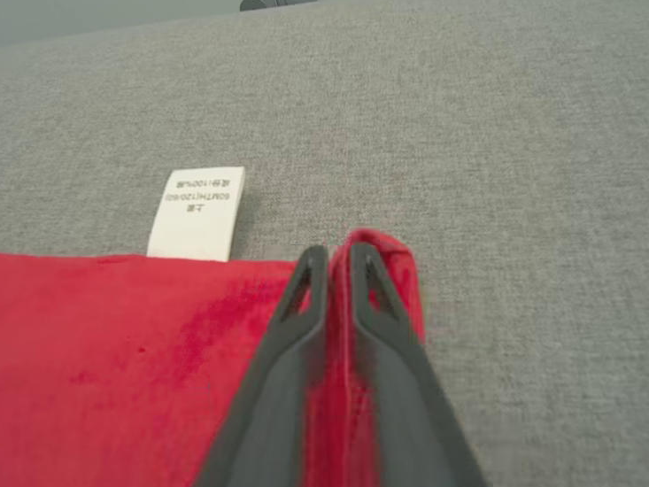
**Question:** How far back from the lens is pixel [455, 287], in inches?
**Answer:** Approx. 4.9 in.

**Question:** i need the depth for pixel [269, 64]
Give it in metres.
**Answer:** Approx. 0.209 m.

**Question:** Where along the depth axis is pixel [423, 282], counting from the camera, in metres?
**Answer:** Approx. 0.127 m.

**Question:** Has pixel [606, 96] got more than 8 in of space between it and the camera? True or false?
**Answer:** False.

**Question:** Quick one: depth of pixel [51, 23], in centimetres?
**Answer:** Approx. 58.6 cm.

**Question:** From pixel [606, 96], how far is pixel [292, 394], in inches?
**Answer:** Approx. 6.5 in.

